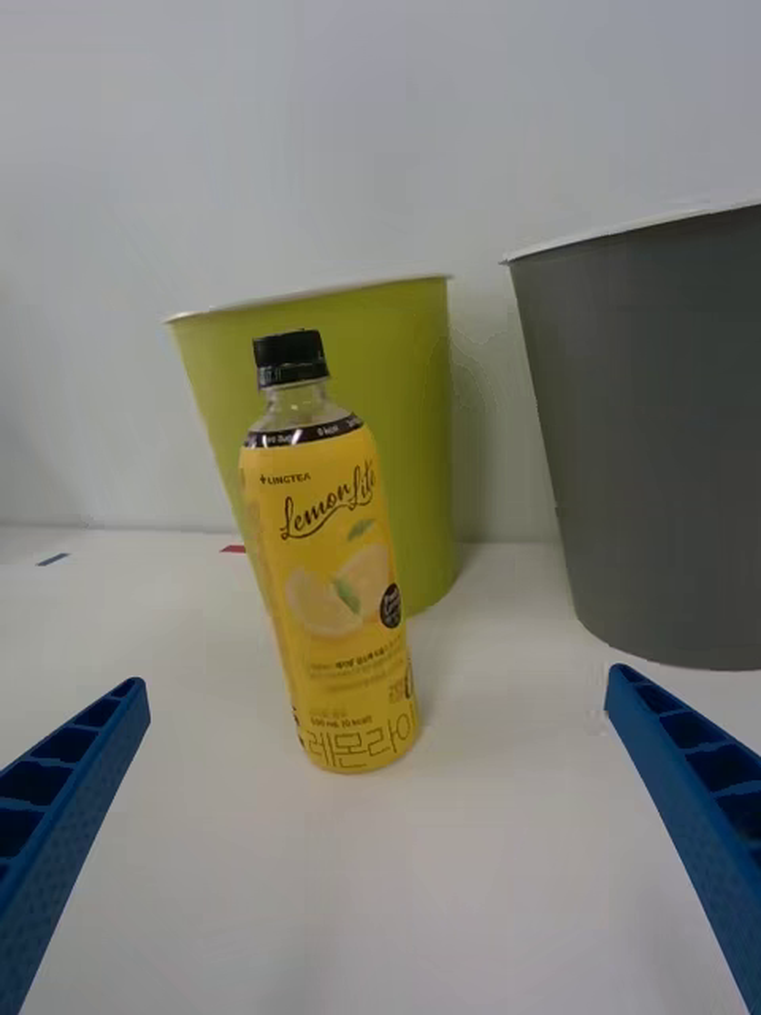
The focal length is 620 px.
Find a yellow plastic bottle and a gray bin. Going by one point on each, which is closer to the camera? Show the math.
Yellow plastic bottle: at (330, 566), depth ≈ 26.5 cm
Gray bin: at (666, 459), depth ≈ 30.4 cm
Depths: 26.5 < 30.4
Answer: yellow plastic bottle
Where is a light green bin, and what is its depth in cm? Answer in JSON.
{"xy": [343, 381], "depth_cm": 37.6}
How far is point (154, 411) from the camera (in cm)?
69.8
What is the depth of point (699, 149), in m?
0.40
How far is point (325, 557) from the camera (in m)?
0.26
